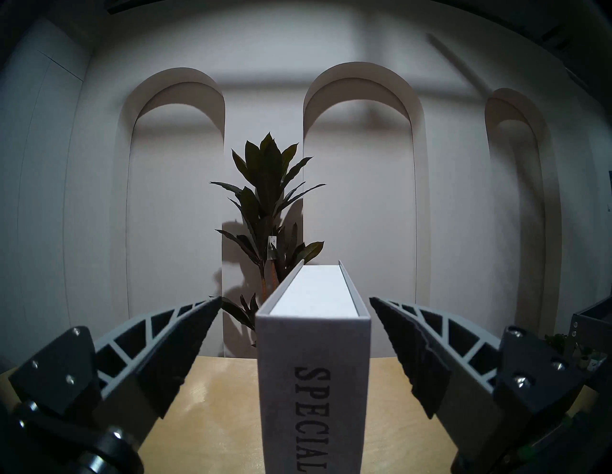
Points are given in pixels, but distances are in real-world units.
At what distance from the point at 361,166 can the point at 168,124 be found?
1428 millimetres

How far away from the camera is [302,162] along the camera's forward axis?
1.19 m

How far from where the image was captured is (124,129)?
1.47 m

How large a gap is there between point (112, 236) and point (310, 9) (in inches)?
83.25

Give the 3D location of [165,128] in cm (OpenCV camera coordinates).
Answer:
(-98.5, -78.3, 157.8)

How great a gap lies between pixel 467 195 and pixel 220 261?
170.5cm

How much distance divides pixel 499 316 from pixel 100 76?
3627 mm

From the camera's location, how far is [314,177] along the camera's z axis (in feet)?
5.24

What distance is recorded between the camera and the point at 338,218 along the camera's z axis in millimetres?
1594

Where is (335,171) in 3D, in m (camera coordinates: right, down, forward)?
(0.244, -0.441, 1.597)

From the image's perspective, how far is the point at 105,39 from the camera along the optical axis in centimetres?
138.2

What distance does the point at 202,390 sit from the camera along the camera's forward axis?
15.61 inches

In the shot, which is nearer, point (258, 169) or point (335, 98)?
point (258, 169)

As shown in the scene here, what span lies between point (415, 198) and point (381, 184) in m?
0.26

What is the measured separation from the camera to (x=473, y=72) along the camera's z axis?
1412 millimetres

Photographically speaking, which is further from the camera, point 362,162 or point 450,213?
point 362,162

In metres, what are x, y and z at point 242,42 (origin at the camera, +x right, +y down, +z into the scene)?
(-0.394, -1.314, 1.403)

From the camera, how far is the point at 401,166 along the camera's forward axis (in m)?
1.59

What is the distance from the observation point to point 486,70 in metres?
1.41

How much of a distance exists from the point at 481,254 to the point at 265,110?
1.67 m

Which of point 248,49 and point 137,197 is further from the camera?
point 137,197
